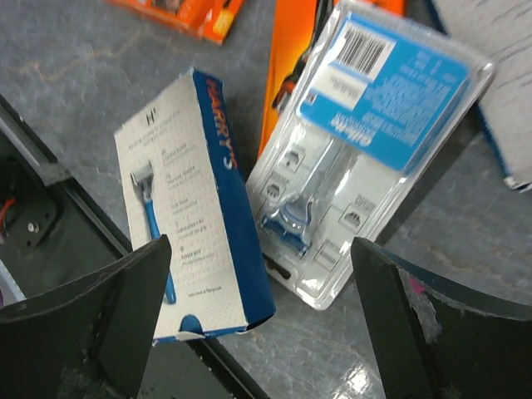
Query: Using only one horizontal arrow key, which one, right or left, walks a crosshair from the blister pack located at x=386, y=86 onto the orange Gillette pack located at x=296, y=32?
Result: left
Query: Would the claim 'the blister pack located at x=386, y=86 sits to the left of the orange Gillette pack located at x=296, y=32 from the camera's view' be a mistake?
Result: yes
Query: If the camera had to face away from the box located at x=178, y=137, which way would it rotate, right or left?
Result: right
